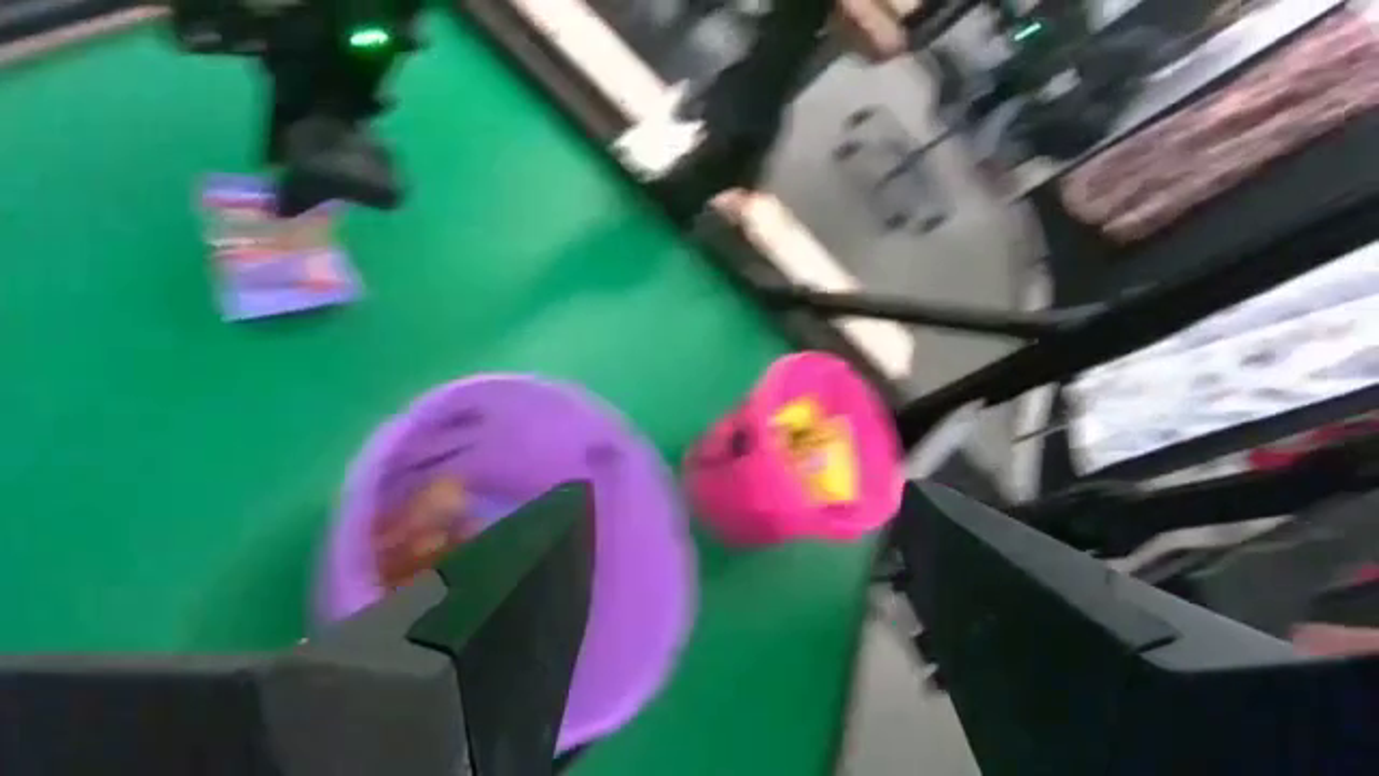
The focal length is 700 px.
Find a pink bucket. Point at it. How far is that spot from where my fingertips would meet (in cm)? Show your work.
Where the fingertips would meet: at (759, 516), depth ≈ 11.0 cm
Pink bucket: at (796, 449), depth ≈ 53.1 cm
Forward = object depth - fingertip depth = 53.1 - 11.0 = 42.1 cm
Right of the fingertips ≈ 6.7 cm
Down from the fingertips ≈ 2.3 cm
Distance = sqrt(forward^2 + right^2 + down^2) = sqrt(42.1^2 + 6.7^2 + 2.3^2) = 42.7 cm
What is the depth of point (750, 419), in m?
0.522
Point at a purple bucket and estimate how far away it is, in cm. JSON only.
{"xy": [643, 539], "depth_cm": 39.7}
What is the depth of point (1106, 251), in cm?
377.0
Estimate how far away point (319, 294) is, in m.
0.455
